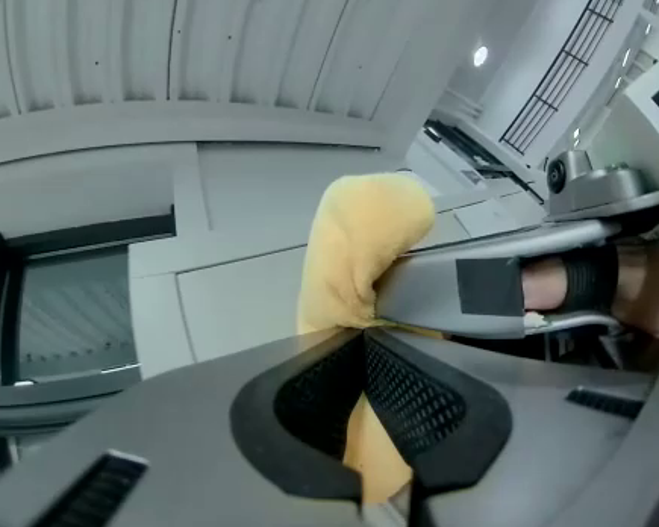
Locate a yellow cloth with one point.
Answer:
[355, 240]

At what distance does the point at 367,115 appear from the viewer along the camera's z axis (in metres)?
1.366

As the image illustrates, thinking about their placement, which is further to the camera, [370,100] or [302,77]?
[370,100]

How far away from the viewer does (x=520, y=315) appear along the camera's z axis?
0.060 m

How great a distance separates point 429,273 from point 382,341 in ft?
0.118

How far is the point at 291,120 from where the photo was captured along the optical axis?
3.399 feet

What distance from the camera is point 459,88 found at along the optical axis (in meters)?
3.901

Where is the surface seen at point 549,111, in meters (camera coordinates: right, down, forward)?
(5.491, -3.585, 3.343)

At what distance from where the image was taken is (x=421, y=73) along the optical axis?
3.275 ft

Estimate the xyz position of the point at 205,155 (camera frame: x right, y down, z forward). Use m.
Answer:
(-0.555, -0.445, 0.878)

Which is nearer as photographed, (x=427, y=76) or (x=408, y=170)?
(x=427, y=76)

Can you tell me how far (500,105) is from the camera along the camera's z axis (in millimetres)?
4079

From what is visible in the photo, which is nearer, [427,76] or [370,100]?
[427,76]

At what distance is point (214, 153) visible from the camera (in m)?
0.902

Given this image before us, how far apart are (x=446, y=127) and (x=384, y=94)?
4434mm

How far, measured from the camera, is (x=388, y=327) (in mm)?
94

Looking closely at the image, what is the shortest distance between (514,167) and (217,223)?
604.9 cm

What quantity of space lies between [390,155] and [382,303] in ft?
5.323
